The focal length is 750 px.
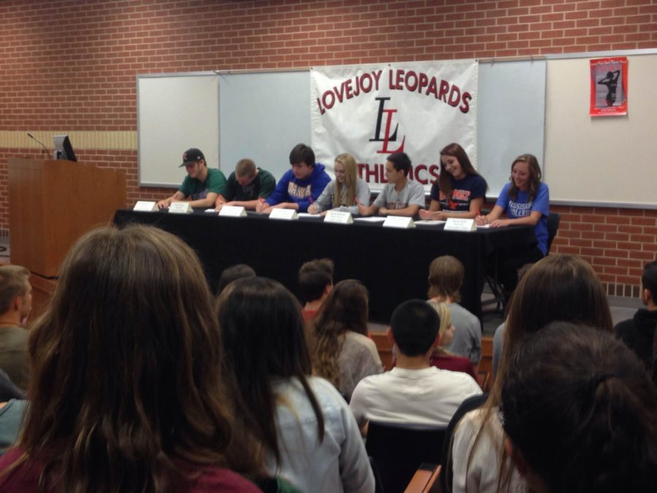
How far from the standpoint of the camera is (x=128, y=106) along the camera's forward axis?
8383 millimetres

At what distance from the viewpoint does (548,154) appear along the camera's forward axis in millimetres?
6234

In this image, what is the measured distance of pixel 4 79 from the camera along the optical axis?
930cm

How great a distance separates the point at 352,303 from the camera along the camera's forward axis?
2844 millimetres

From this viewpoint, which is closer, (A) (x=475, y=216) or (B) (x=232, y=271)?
(B) (x=232, y=271)

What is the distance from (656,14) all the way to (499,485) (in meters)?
5.47

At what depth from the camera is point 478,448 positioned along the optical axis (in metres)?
1.41

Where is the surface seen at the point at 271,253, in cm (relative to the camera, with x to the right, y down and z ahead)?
(-42, 5, 551)

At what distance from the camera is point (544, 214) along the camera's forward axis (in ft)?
17.1

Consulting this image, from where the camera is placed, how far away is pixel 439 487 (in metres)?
1.75

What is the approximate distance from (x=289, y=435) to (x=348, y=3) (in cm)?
624

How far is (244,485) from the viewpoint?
812 millimetres

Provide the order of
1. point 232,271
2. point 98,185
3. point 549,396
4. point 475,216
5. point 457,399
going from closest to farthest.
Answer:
1. point 549,396
2. point 457,399
3. point 232,271
4. point 475,216
5. point 98,185

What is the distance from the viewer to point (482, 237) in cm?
468

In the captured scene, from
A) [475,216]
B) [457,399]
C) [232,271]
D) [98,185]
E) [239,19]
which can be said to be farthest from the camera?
[239,19]

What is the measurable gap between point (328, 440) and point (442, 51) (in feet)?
18.8

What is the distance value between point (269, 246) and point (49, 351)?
465 cm

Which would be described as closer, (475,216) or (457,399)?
(457,399)

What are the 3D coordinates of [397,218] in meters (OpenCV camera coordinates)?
(0.47, -0.19, 5.07)

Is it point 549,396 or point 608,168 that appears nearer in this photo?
point 549,396

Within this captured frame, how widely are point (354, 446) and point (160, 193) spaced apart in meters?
7.00

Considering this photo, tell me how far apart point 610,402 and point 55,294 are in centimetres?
63

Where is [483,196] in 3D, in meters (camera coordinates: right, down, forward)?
(1.14, -0.37, 5.50)
